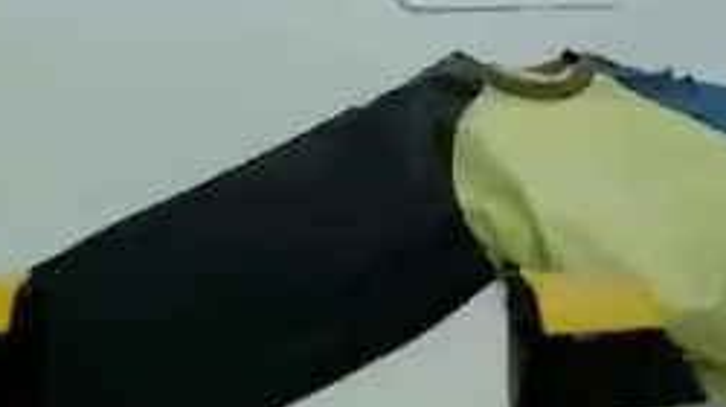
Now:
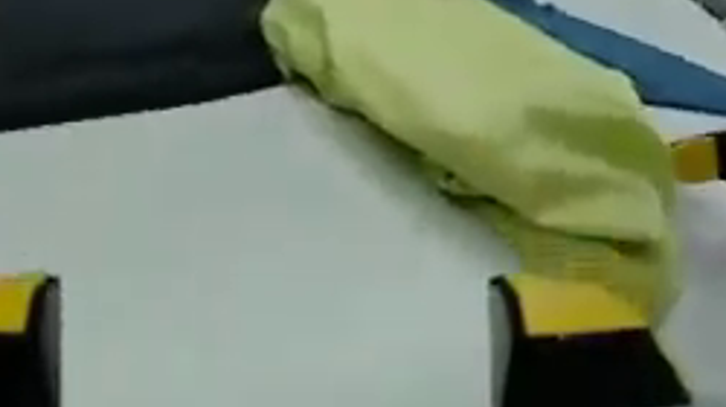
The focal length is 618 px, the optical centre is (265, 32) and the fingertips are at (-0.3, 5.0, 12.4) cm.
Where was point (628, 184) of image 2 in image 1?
out of view
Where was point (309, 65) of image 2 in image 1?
[520, 252]
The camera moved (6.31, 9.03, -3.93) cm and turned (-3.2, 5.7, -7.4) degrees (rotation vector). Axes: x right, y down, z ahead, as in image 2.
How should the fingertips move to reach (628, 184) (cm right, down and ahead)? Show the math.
Same point in image 1: out of view, so can't triangulate
Depth ≈ 25.1 cm
Right of the camera ≈ 17.3 cm
Down from the camera ≈ 7.2 cm
Offset = (right, down, depth) − fingertips = (17.3, 7.2, 25.1) − (-0.3, 5.0, 12.4) = (17.6, 2.2, 12.7) cm
If I closed now, would that point be between the fingertips? no
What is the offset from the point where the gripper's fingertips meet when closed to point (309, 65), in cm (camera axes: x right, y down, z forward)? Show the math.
Same point in image 1: (520, 252)
Lens distortion: too large to triangulate
Depth ≈ 32.2 cm
Right of the camera = (x − centre x) × depth ÷ focal length = (309 − 265) × 32.2 ÷ 618 = 2.3 cm
Down from the camera = (y − centre y) × depth ÷ focal length = (65 − 32) × 32.2 ÷ 618 = 1.7 cm
Offset = (right, down, depth) − fingertips = (2.3, 1.7, 32.2) − (-0.3, 5.0, 12.4) = (2.6, -3.3, 19.8) cm
If I closed now, would that point be between the fingertips? no
